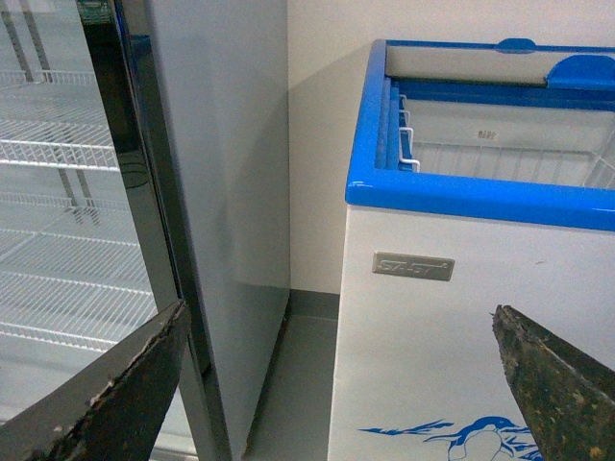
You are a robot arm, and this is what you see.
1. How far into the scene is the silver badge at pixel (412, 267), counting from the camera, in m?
0.335 m.
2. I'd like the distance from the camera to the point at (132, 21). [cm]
29.1 cm.
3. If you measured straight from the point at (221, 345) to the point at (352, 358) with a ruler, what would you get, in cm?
25.4 cm.
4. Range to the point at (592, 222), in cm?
28.3 cm.
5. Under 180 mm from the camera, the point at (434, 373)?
No.
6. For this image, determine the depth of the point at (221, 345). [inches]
22.9 in.
